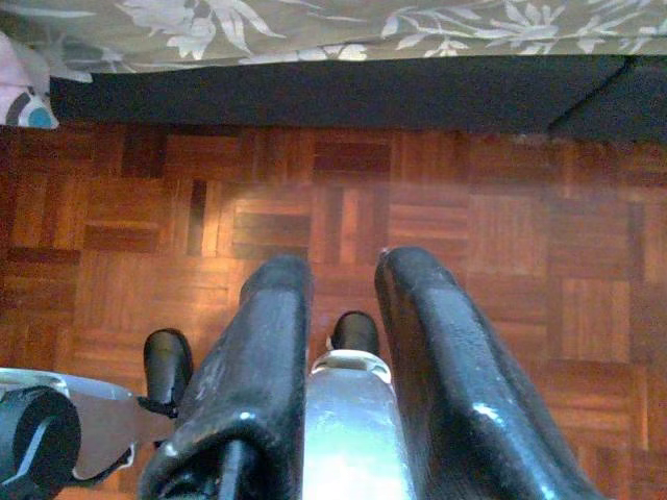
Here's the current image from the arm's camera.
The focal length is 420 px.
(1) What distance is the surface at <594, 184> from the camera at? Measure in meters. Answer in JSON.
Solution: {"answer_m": 0.696}
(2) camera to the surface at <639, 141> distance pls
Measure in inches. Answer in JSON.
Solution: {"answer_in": 27.4}
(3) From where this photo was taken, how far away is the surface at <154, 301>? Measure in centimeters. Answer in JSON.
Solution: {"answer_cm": 71.4}
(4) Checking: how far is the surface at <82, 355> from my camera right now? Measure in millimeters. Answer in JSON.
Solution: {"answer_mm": 715}
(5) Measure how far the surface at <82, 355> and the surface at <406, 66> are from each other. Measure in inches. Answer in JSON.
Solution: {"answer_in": 26.9}
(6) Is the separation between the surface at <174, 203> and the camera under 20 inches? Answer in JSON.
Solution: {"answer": false}
